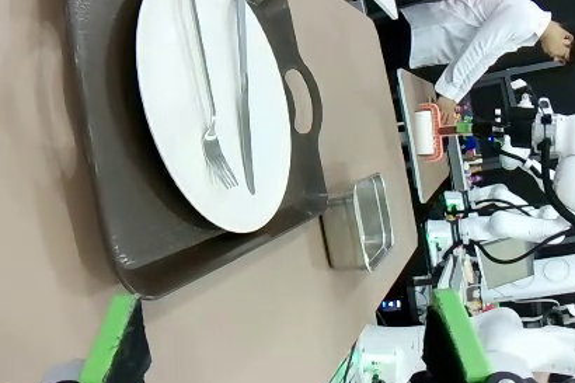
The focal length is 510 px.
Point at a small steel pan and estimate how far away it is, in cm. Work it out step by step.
Location: (358, 226)
Edge pixels: (350, 185), (363, 269)
Span in pixels = √((363 − 350)² + (269 − 185)²) = 85 px
True span ≈ 11.5 cm
Distance = focal length × true span ÷ span in pixels = 510 × 11.5 ÷ 85 = 69.0 cm
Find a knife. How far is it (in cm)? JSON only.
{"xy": [243, 93], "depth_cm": 50.5}
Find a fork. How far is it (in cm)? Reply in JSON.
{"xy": [213, 148], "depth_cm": 44.4}
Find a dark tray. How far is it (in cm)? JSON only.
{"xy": [91, 30], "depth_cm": 34.1}
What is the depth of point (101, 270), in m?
0.322
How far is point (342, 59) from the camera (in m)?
0.919
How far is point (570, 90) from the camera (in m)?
3.944
